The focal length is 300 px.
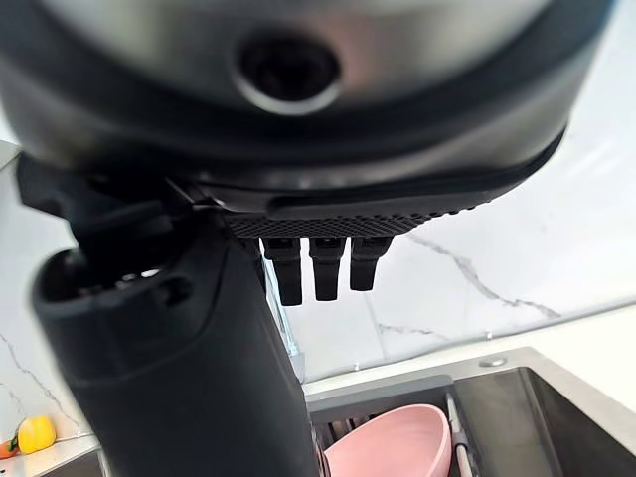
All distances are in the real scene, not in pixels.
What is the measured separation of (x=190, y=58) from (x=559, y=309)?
515 mm

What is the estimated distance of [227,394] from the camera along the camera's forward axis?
62mm

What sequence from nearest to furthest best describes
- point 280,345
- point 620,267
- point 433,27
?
point 433,27
point 280,345
point 620,267

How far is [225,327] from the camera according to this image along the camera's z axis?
0.061m

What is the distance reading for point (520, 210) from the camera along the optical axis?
418 mm

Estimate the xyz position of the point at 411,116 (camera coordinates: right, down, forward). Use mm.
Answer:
(16, -23, 53)

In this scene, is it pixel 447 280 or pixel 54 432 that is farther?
pixel 54 432

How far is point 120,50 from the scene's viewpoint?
44 millimetres

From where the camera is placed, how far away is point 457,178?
6.8 centimetres

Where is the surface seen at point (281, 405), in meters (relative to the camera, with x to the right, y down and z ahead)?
(-0.008, 0.037, 0.071)

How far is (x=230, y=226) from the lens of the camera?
0.236ft

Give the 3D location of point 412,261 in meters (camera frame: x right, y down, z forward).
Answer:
(0.149, 0.018, 0.471)

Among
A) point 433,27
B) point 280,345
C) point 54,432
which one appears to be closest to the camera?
point 433,27

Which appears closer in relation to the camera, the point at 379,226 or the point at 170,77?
the point at 170,77

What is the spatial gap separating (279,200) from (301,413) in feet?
0.178

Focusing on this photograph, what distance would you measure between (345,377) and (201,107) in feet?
1.684

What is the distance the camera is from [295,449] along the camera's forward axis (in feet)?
0.239

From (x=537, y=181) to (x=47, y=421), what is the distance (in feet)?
3.414

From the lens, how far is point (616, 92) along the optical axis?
37.5 cm

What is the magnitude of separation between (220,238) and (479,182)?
6.0cm

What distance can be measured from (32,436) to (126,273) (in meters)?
0.870

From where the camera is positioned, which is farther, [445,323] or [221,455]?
[445,323]

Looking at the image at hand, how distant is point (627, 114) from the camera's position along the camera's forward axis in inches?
14.64
